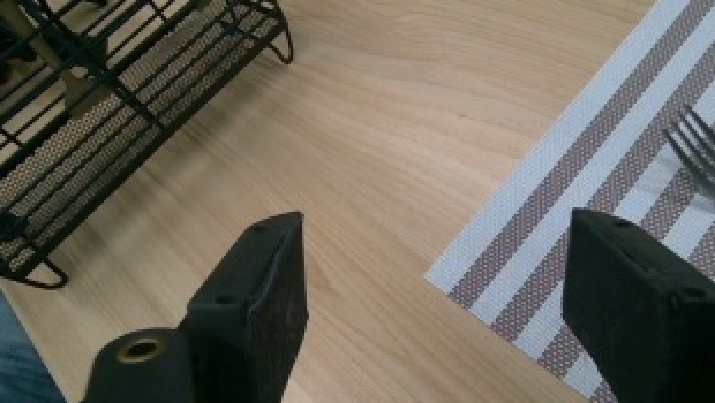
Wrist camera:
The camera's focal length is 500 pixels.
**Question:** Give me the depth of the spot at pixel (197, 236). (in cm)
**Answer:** 27.3cm

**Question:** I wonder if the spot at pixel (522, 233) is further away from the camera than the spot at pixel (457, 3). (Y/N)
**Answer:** N

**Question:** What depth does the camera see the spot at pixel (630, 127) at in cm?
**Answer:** 22.5cm

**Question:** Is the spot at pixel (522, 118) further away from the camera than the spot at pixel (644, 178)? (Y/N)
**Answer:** Y

